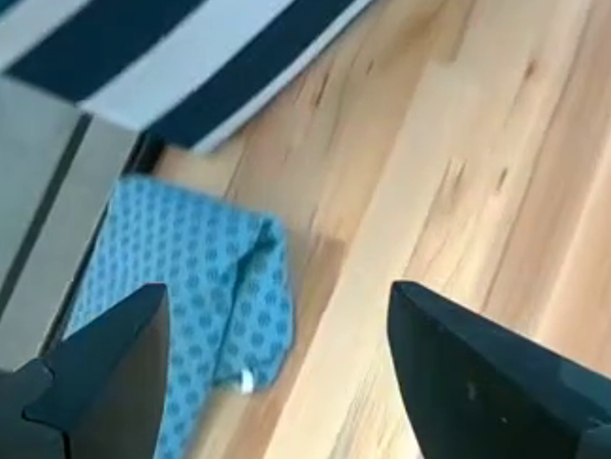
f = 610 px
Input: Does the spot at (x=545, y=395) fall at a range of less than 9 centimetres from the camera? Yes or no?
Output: yes
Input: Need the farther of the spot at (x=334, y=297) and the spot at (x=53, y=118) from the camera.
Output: Looks like the spot at (x=53, y=118).
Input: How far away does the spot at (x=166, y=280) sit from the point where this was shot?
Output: The camera is 43.4 centimetres from the spot at (x=166, y=280).
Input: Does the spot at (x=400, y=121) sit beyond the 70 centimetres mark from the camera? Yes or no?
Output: no
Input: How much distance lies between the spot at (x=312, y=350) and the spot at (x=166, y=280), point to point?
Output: I get 11.4 centimetres.
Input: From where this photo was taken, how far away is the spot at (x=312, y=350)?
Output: It's about 43.5 centimetres away.
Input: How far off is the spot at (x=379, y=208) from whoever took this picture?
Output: Its depth is about 44.6 centimetres.
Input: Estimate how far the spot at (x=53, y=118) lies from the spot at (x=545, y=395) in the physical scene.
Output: About 246.6 centimetres apart.
